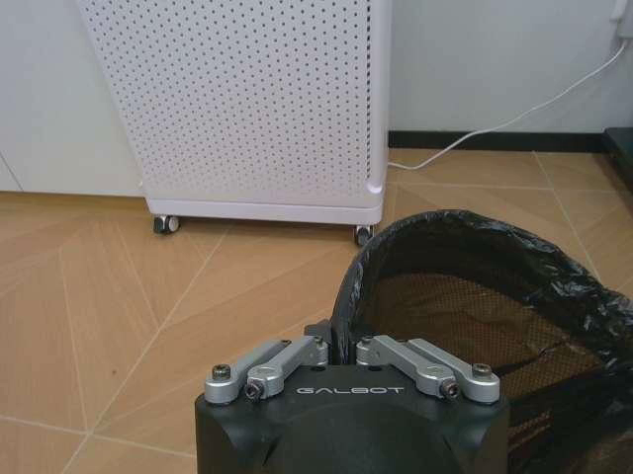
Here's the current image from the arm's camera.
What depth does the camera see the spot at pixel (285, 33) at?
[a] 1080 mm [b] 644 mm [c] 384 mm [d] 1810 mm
[b] 644 mm
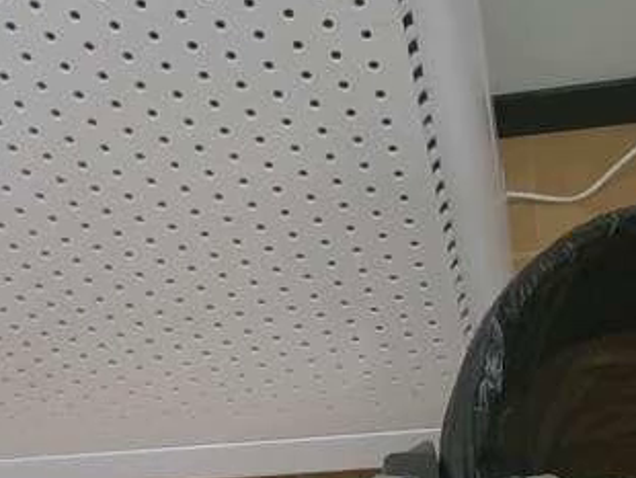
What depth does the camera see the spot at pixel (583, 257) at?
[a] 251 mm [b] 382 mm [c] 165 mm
[a] 251 mm
